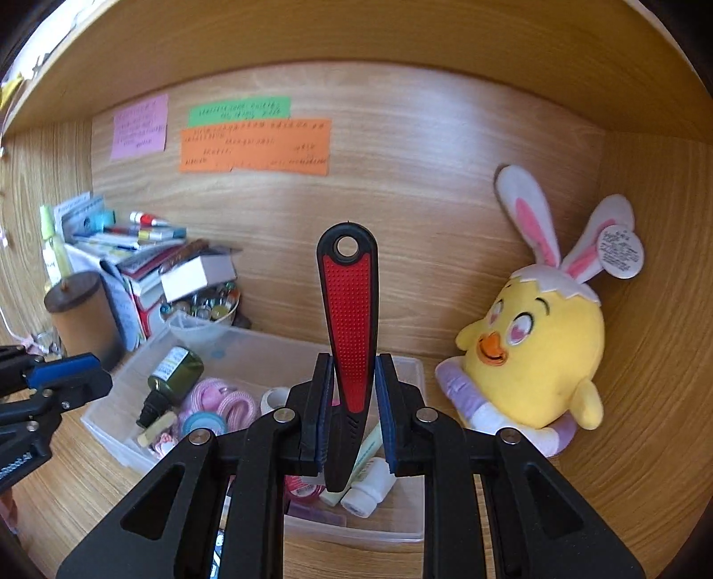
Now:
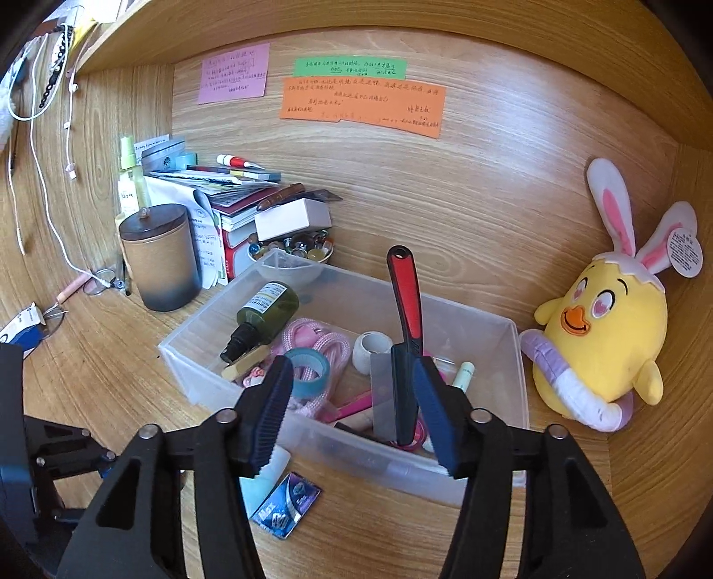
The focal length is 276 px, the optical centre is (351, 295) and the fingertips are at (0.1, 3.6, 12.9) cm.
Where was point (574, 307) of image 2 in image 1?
[490, 333]
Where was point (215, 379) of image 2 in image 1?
[125, 450]
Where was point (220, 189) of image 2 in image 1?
[125, 256]
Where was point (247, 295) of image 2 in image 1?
[156, 361]
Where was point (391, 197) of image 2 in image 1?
[288, 243]
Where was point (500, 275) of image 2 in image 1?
[411, 305]
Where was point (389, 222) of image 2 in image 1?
[289, 268]
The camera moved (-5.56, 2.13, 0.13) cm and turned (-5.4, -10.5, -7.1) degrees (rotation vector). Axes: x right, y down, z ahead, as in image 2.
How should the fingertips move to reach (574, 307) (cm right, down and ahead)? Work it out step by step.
Same point in image 1: (490, 333)
Lens distortion: too large to triangulate
Depth ~ 20.7 cm
Right of the camera ~ 22.2 cm
Down from the camera ~ 1.1 cm
From the fingertips = (right, down, depth) - fingertips = (22.2, 1.1, 20.7) - (0.1, 3.6, 12.9) = (22.1, -2.5, 7.8) cm
Between the fingers? no
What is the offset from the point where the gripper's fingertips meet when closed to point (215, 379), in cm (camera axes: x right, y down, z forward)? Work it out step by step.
Same point in image 1: (125, 450)
Lens distortion: too large to triangulate
Depth ~ 15.0 cm
Right of the camera ~ -8.4 cm
Down from the camera ~ 5.2 cm
From the fingertips = (right, down, depth) - fingertips = (-8.4, 5.2, 15.0) - (0.1, 3.6, 12.9) = (-8.5, 1.6, 2.1) cm
Between the fingers? no
